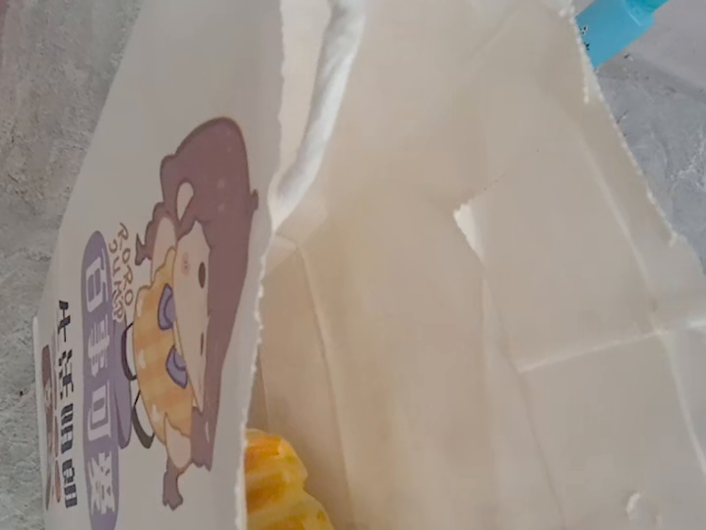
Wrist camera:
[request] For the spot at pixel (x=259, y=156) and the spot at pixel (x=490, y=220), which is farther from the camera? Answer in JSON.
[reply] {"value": "spot at pixel (x=490, y=220)"}
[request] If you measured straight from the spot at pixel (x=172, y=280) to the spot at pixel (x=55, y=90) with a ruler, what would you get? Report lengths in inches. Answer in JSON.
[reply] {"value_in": 11.6}
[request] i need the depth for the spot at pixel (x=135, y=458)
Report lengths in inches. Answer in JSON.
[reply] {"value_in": 5.6}
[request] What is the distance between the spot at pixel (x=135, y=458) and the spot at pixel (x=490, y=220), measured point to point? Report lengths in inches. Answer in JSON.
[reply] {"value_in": 4.8}
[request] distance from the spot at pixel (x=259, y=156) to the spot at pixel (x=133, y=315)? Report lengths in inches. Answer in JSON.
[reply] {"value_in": 2.3}
